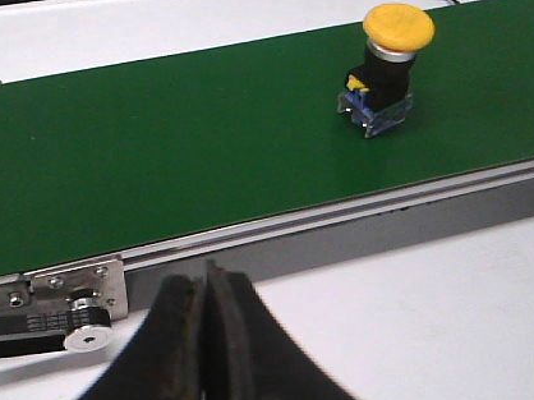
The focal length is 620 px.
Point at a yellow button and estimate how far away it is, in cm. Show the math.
Location: (397, 27)
Edge pixels: (363, 28), (433, 28)
Size in the image = 433 - 363 = 70 px
Actual size ≈ 3.7 cm
Depth = focal length × actual size / size in the image = 620 × 3.7 / 70 = 32.8 cm
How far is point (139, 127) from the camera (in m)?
0.395
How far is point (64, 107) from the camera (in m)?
0.405
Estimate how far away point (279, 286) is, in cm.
40.3
